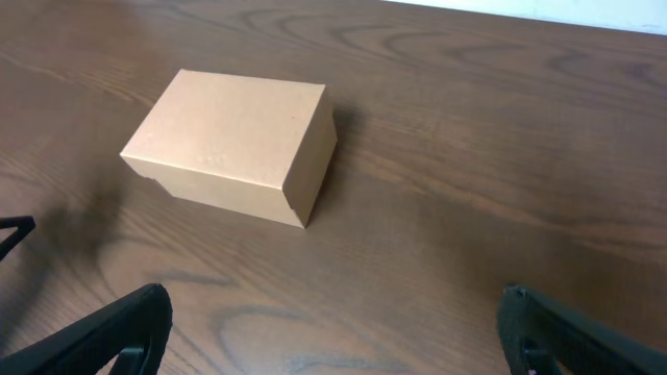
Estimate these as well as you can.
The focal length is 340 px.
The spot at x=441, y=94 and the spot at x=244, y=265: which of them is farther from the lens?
The farther one is the spot at x=441, y=94.
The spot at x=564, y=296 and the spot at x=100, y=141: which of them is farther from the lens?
The farther one is the spot at x=100, y=141.
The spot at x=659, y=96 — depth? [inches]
Approximately 16.1 in.
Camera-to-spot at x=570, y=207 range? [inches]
Somewhere near 14.1 in.
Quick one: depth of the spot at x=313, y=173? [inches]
I'd say 14.9 in.
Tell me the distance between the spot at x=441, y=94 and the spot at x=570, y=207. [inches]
Straight line: 8.3 in.
